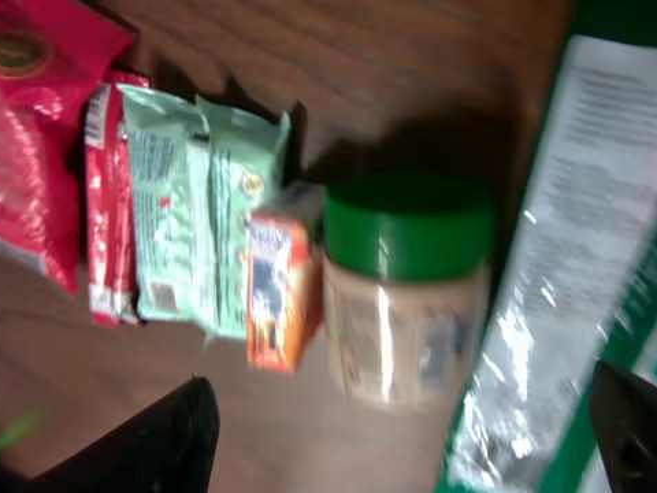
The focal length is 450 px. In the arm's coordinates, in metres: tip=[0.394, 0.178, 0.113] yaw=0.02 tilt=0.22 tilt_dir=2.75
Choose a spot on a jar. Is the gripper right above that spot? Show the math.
Jar: pixel (409, 221)
Spot straight below the gripper: (429, 286)
Offset right in the image ~ -0.007 m
Offset up in the image ~ 0.023 m
Image right, in the arm's axes = (cos(yaw), sin(yaw)) = (cos(0.02), sin(0.02)) = (1.000, 0.020)
Image up, in the arm's axes = (-sin(yaw), cos(yaw)) = (-0.020, 1.000)
Move = offset right * image right + offset up * image up = -0.007 * (1.000, 0.020) + 0.023 * (-0.020, 1.000) = (-0.007, 0.023) m
Goal = tip + move = (0.394, 0.178) + (-0.007, 0.023) = (0.387, 0.201) m
Distance to move = sqrt((-0.007)**2 + 0.023**2) = 0.024 m
Lined up (within 0.02 m)? 0.024 >= 0.02, so no
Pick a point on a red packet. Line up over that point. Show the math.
Red packet: pixel (108, 169)
Spot straight below the gripper: (429, 286)
Offset right in the image ~ -0.176 m
Offset up in the image ~ 0.024 m
Image right, in the arm's axes = (cos(yaw), sin(yaw)) = (cos(0.02), sin(0.02)) = (1.000, 0.020)
Image up, in the arm's axes = (-sin(yaw), cos(yaw)) = (-0.020, 1.000)
Move = offset right * image right + offset up * image up = -0.176 * (1.000, 0.020) + 0.024 * (-0.020, 1.000) = (-0.176, 0.020) m
Goal = tip + move = (0.394, 0.178) + (-0.176, 0.020) = (0.218, 0.198) m
Distance to move = sqrt((-0.176)**2 + 0.020**2) = 0.177 m
Lined up already (within 0.02 m)? 0.177 >= 0.02, so no
